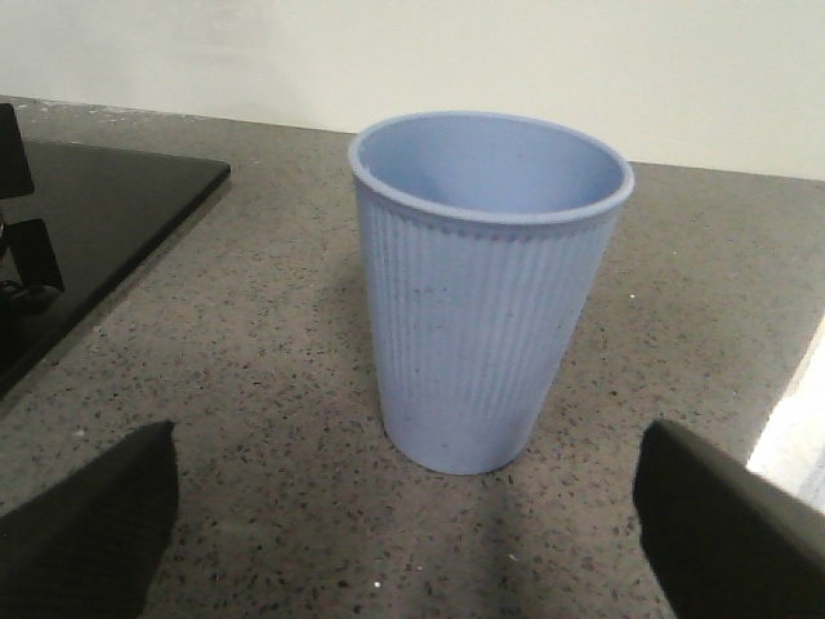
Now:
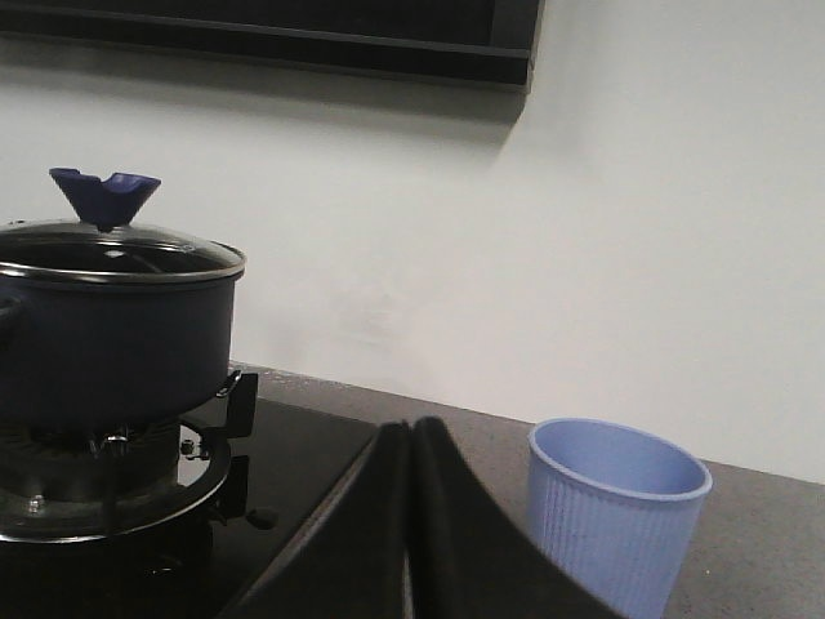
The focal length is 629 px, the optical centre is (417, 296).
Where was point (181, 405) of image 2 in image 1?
out of view
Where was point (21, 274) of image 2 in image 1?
out of view
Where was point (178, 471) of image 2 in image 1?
out of view
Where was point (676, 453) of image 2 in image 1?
[586, 147]
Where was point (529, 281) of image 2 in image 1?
out of view
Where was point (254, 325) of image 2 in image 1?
[62, 47]
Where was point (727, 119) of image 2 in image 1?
out of view
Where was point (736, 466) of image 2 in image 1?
[678, 165]
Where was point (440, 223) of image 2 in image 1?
out of view
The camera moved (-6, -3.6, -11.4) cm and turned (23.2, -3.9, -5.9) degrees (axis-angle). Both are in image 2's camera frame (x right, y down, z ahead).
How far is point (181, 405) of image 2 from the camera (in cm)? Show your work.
Same point in image 1: out of view, so can't triangulate
Estimated depth ≈ 37.0 cm
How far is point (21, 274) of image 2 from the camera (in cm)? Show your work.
Same point in image 1: out of view, so can't triangulate
Estimated depth ≈ 31.3 cm
